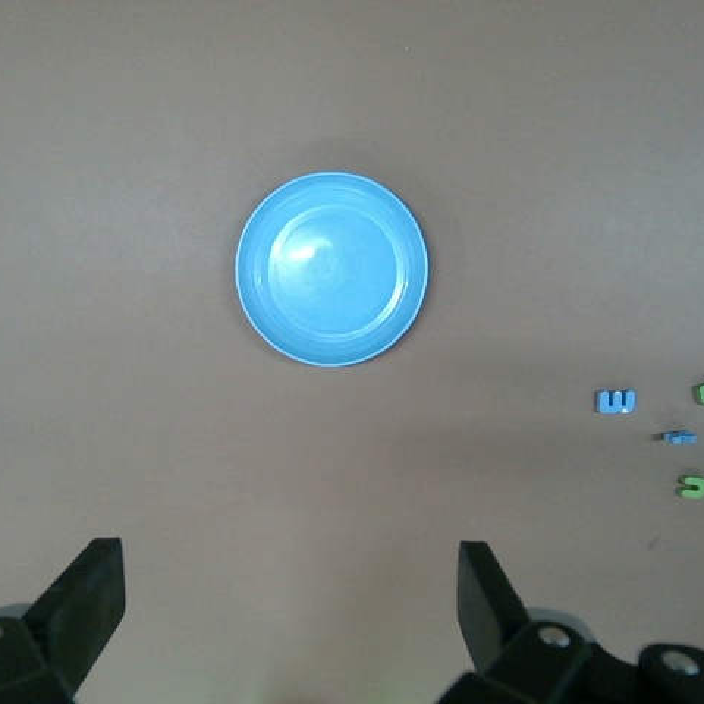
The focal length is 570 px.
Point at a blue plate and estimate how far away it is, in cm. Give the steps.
Position in the image: (332, 260)
Opposite edges: (332, 172), (332, 365)
Size in the image = 365 - 172 = 193 px
True size ≈ 19.9 cm
Distance = focal length · true size / size in the image = 570 · 19.9 / 193 = 58.8 cm
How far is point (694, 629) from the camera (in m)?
0.65
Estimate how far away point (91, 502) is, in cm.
65.9
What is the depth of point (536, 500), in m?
0.64
